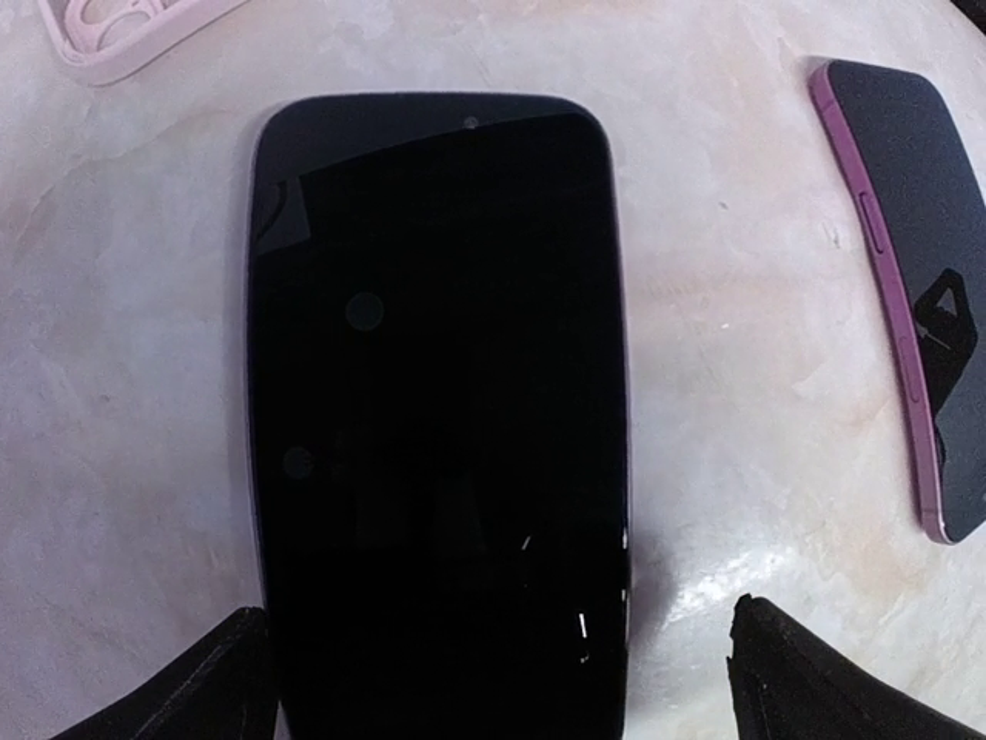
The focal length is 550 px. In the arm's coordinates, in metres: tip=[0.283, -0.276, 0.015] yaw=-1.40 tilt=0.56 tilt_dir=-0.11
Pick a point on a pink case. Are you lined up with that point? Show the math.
Pink case: at (103, 39)
Spot straight below the gripper: (497, 630)
Offset right in the image ~ -0.100 m
Offset up in the image ~ 0.138 m
Image right, in the arm's axes = (cos(yaw), sin(yaw)) = (cos(-1.40), sin(-1.40)) = (0.170, -0.985)
Image up, in the arm's axes = (-sin(yaw), cos(yaw)) = (0.985, 0.170)
Move = offset right * image right + offset up * image up = -0.100 * (0.170, -0.985) + 0.138 * (0.985, 0.170) = (0.119, 0.122) m
Goal = tip + move = (0.283, -0.276) + (0.119, 0.122) = (0.402, -0.154) m
Distance to move = sqrt(0.119**2 + 0.122**2) = 0.170 m
Lined up (within 0.02 m)? 0.170 >= 0.02, so no
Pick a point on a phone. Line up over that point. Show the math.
Phone: at (436, 350)
Spot straight below the gripper: (497, 630)
Offset right in the image ~ -0.011 m
Offset up in the image ~ 0.056 m
Image right, in the arm's axes = (cos(yaw), sin(yaw)) = (cos(-1.40), sin(-1.40)) = (0.170, -0.985)
Image up, in the arm's axes = (-sin(yaw), cos(yaw)) = (0.985, 0.170)
Move = offset right * image right + offset up * image up = -0.011 * (0.170, -0.985) + 0.056 * (0.985, 0.170) = (0.053, 0.020) m
Goal = tip + move = (0.283, -0.276) + (0.053, 0.020) = (0.336, -0.256) m
Distance to move = sqrt(0.053**2 + 0.020**2) = 0.057 m
Lined up to begin with (within 0.02 m)? 0.057 >= 0.02, so no
